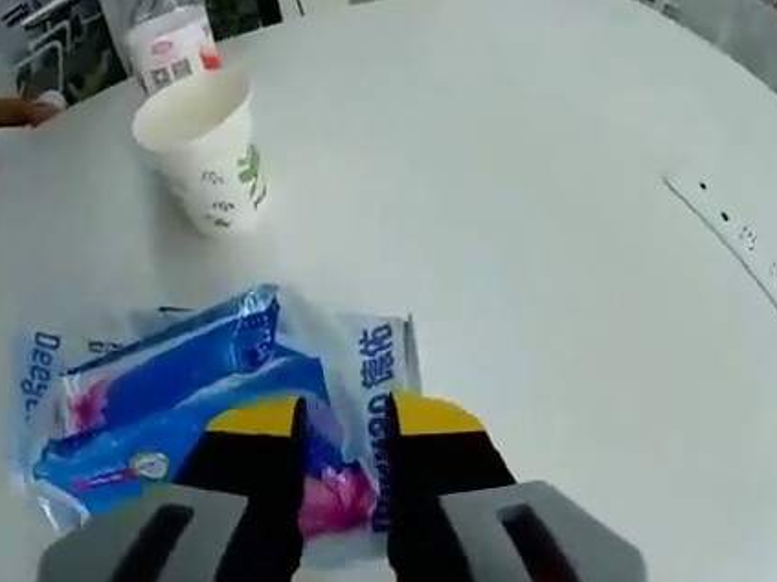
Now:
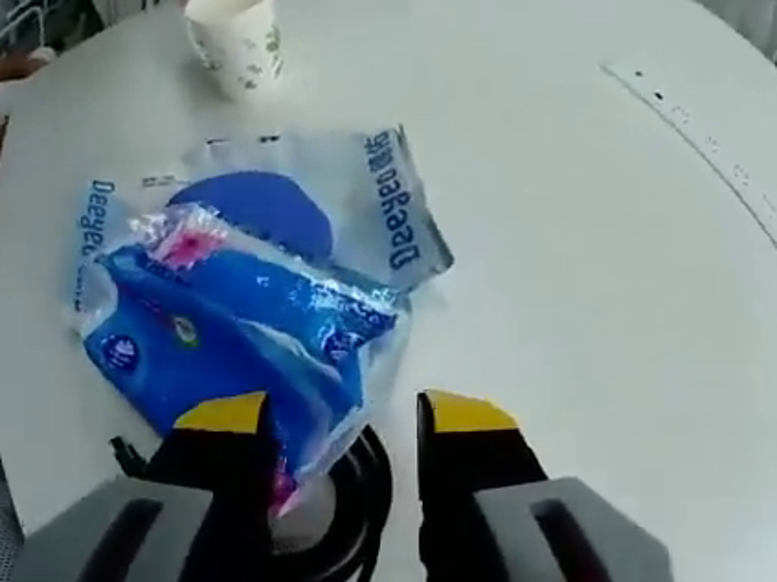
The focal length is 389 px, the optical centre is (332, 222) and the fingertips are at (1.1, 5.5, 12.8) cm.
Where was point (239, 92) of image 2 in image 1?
[210, 229]
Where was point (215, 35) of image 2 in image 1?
[172, 163]
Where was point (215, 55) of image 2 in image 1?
[175, 188]
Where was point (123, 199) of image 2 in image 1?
[68, 362]
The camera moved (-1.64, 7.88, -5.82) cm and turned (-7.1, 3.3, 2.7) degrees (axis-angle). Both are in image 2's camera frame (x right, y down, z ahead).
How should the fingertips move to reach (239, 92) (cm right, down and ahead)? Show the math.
Same point in image 1: (210, 229)
Lens distortion: too large to triangulate
Estimated depth ≈ 27.5 cm
Right of the camera ≈ -7.0 cm
Down from the camera ≈ -9.7 cm
From the fingertips = (right, down, depth) - fingertips = (-7.0, -9.7, 27.5) - (1.1, 5.5, 12.8) = (-8.1, -15.2, 14.7) cm
Is that point where the fingertips would close? no
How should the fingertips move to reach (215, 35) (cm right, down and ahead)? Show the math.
Same point in image 1: (172, 163)
Lens distortion: too large to triangulate
Estimated depth ≈ 22.5 cm
Right of the camera ≈ -7.6 cm
Down from the camera ≈ -12.2 cm
From the fingertips = (right, down, depth) - fingertips = (-7.6, -12.2, 22.5) - (1.1, 5.5, 12.8) = (-8.7, -17.7, 9.7) cm
Is that point where the fingertips would close? no
